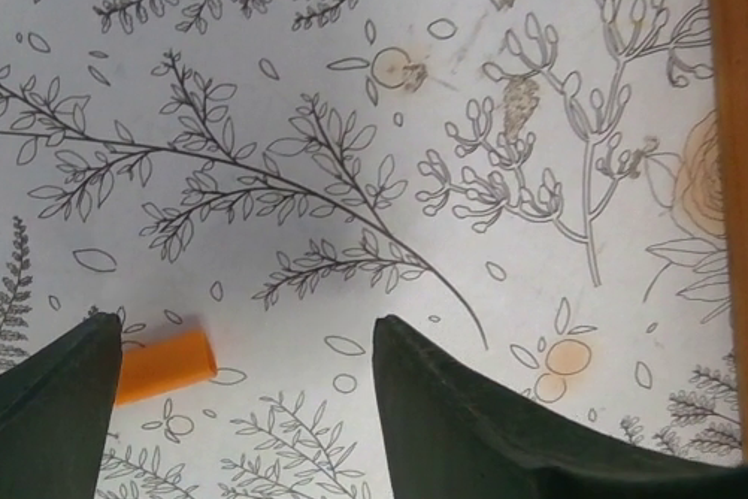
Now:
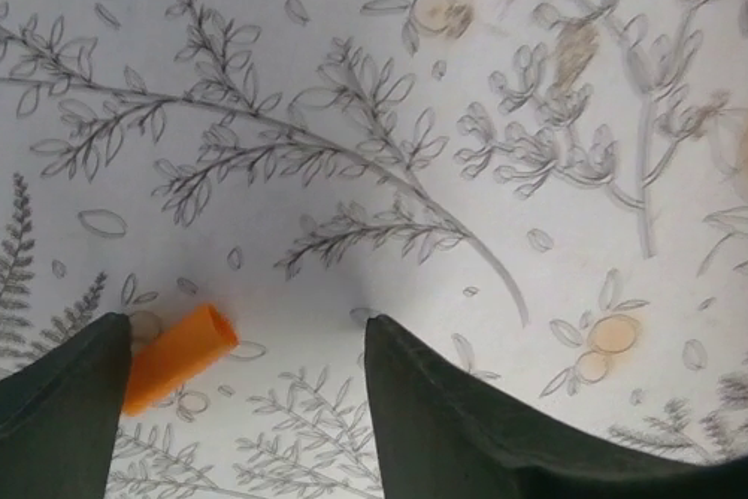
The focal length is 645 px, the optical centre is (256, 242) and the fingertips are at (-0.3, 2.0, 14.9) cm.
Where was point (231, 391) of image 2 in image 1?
[214, 414]
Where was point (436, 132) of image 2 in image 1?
[397, 176]
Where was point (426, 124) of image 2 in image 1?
[387, 169]
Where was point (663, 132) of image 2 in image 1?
[602, 173]
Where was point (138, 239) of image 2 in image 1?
[127, 275]
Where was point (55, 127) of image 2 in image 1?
[51, 175]
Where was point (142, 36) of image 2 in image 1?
[129, 93]
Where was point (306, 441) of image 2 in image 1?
[285, 460]
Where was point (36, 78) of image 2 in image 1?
[34, 131]
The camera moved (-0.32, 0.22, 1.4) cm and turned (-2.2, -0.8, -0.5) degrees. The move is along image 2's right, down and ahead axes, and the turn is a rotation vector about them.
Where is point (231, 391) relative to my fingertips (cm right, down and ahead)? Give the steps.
Match in image 1: (214, 414)
Lens distortion: small
With the camera's turn undone = (214, 414) rotated by (2.2, 0.8, 0.5) degrees = (222, 387)
Disparity in x = 222 - 231 = -9 px, too small to triangulate
Depth ≈ 16.1 cm
Right of the camera = (x - centre x) * depth / focal length = (231 - 256) * 16.1 / 645 = -0.6 cm
Down from the camera = (y - centre y) * depth / focal length = (391 - 242) * 16.1 / 645 = 3.7 cm
Offset = (right, down, depth) - fingertips = (-0.6, 3.7, 16.1) - (-0.3, 2.0, 14.9) = (-0.3, 1.7, 1.2) cm
Would the fingertips close on that exact spot? no
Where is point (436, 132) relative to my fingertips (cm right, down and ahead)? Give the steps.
Match in image 1: (397, 176)
Lens distortion: small
With the camera's turn undone = (397, 176) rotated by (2.2, 0.8, 0.5) degrees = (408, 152)
Disparity in x = 408 - 436 = -28 px
Pixels from centre = 408 - 256 = 152 px
Depth = (focal length * move right - pixels from centre * move ahead) / disparity = (645 * (-0.32) - 152 * 1.4) / (-28) = (-206.4 - 212.8) / (-28) = -419.2 / (-28) = 15.0 cm
Right of the camera = (x - centre x) * depth / focal length = (436 - 256) * 15.0 / 645 = 4.2 cm
Down from the camera = (y - centre y) * depth / focal length = (132 - 242) * 15.0 / 645 = -2.6 cm
Offset = (right, down, depth) - fingertips = (4.2, -2.6, 15.0) - (-0.3, 2.0, 14.9) = (4.5, -4.6, 0.1) cm
Would the fingertips close on that exact spot? no
